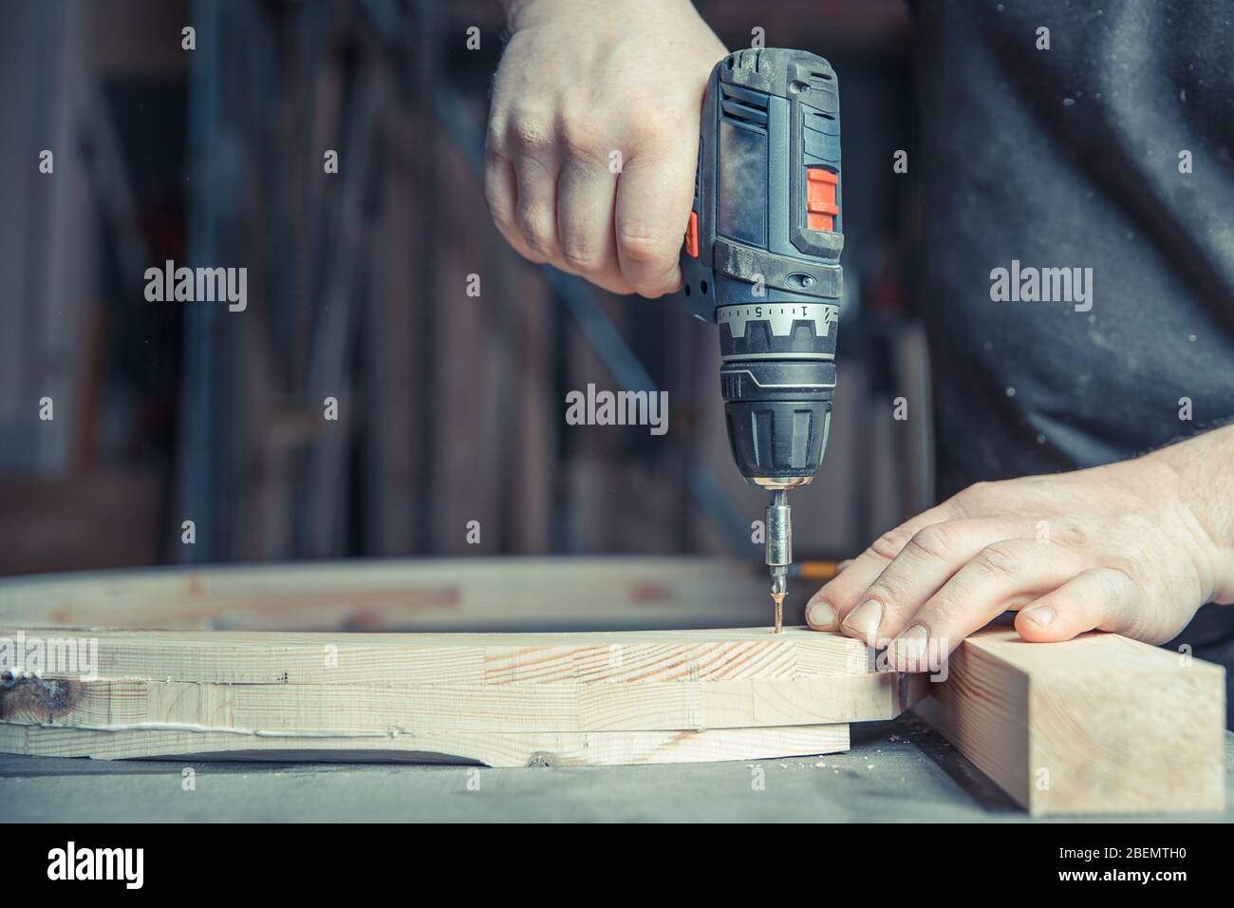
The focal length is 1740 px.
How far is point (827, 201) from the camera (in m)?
0.790
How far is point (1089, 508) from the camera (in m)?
0.749
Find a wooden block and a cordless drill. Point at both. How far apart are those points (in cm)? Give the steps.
Wooden block: at (1086, 722), depth: about 63.7 cm
Cordless drill: at (770, 267), depth: about 78.3 cm
Offset across the image: about 20.9 cm
Depth offset = 78.3 - 63.7 = 14.6 cm
Distance = sqrt(offset across the image^2 + depth offset^2) = sqrt(20.9^2 + 14.6^2) = 25.5 cm
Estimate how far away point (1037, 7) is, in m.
0.916
